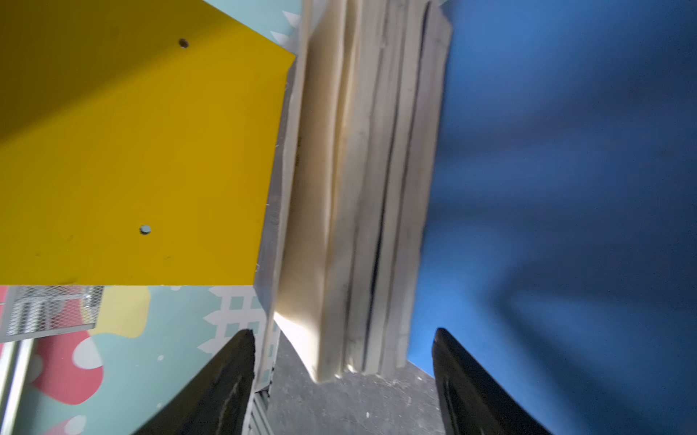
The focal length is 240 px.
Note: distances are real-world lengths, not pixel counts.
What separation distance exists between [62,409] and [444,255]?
695 mm

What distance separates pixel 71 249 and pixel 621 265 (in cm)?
26.6

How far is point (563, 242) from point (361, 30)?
0.375ft

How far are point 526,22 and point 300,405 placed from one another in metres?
0.570

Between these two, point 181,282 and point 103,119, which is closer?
point 103,119

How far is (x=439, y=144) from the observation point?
0.140m

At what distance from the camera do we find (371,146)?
0.375 ft

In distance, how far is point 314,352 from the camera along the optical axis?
0.106m

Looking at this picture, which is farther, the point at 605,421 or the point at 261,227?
the point at 261,227

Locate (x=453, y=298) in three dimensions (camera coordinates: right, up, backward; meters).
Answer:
(0.055, -0.040, -0.120)

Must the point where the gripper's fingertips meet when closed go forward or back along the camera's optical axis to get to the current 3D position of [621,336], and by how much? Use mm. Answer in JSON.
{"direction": "back", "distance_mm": 18}

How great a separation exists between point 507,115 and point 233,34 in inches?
8.12

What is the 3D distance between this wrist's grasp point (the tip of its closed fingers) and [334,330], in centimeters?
1.3

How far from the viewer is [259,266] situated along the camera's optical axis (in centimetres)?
20.9

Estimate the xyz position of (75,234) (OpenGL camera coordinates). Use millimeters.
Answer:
(-165, -14, -150)

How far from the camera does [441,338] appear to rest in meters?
0.088

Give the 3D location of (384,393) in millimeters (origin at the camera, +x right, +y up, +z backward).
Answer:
(54, -220, -314)

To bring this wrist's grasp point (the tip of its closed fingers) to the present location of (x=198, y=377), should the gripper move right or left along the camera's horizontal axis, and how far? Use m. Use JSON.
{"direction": "left", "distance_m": 0.039}

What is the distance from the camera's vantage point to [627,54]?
0.085 metres

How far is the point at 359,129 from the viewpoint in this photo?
10.9cm

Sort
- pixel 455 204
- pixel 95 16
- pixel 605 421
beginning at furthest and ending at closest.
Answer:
pixel 95 16
pixel 455 204
pixel 605 421

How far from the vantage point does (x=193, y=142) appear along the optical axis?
0.185 m

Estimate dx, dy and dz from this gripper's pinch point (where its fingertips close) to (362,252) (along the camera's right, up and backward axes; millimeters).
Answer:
(8, 33, -19)

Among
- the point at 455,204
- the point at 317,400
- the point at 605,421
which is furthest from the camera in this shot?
the point at 317,400

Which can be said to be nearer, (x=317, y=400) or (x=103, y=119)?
(x=103, y=119)

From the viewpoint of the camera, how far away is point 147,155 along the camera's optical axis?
16.9 cm

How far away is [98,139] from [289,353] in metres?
0.494
